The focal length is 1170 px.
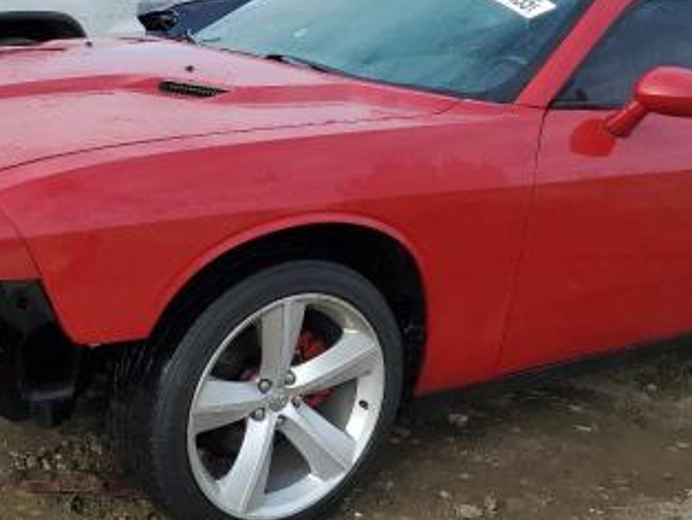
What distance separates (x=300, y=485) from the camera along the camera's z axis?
3051 mm

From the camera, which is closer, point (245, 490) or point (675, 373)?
point (245, 490)

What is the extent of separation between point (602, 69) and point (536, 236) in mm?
591

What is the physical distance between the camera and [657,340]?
386cm

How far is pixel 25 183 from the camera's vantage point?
2377 mm

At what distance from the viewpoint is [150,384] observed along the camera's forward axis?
267 cm

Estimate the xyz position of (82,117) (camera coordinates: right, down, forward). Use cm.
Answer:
(-62, -33, 277)

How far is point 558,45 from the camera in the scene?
340 centimetres

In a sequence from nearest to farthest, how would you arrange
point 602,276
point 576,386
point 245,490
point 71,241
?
point 71,241, point 245,490, point 602,276, point 576,386

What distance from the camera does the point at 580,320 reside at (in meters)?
3.50

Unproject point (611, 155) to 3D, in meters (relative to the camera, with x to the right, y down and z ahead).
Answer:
(0.76, -0.30, 3.38)

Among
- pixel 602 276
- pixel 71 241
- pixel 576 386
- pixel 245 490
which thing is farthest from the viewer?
pixel 576 386

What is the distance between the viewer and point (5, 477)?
3210 millimetres

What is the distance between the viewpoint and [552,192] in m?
3.23

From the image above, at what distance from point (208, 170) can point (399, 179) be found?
1.76 ft

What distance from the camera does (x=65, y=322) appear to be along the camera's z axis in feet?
7.96

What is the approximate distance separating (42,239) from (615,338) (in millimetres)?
2005

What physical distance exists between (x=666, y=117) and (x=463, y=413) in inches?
46.7

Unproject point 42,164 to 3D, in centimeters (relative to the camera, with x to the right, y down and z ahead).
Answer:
(-63, -20, 245)

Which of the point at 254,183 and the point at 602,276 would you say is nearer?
the point at 254,183

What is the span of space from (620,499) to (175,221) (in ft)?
5.65

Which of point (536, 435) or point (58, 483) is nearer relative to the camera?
point (58, 483)

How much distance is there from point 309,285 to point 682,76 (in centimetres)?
120
